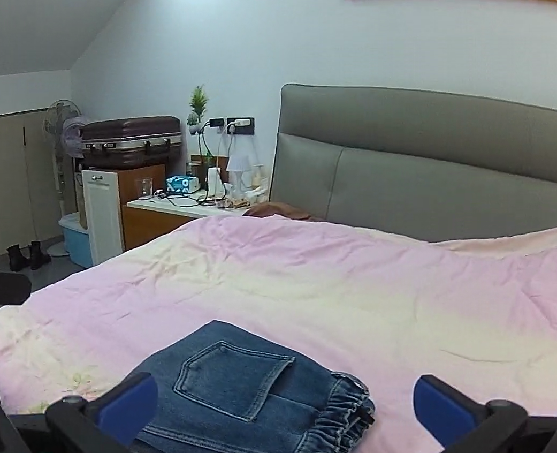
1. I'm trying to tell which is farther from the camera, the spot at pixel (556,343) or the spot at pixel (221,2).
spot at pixel (221,2)
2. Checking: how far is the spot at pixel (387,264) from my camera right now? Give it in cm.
93.6
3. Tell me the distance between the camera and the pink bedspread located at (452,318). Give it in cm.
71.7
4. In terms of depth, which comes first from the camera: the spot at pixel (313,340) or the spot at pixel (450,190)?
spot at pixel (313,340)
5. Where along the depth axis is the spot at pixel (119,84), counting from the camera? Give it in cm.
246.6
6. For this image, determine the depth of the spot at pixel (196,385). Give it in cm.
48.5
